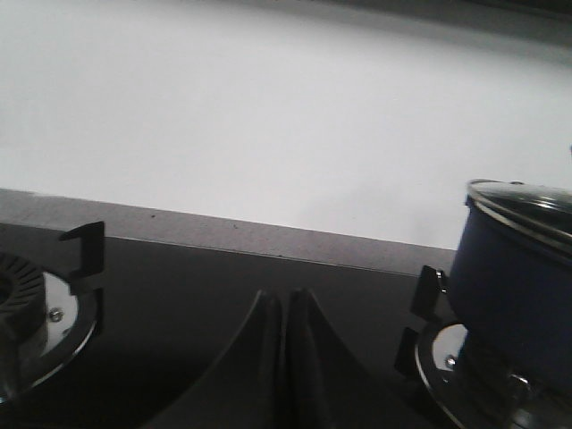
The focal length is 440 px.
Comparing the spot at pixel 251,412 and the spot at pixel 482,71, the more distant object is the spot at pixel 482,71.
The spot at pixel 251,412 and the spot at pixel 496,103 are 565 mm apart.
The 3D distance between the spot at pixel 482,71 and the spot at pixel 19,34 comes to 526 mm.
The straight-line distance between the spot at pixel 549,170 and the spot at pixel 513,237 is 377 mm.
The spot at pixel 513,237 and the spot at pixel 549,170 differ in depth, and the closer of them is the spot at pixel 513,237.
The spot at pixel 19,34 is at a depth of 485 mm.
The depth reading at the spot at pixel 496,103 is 543 mm.
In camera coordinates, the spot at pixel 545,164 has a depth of 576 mm.
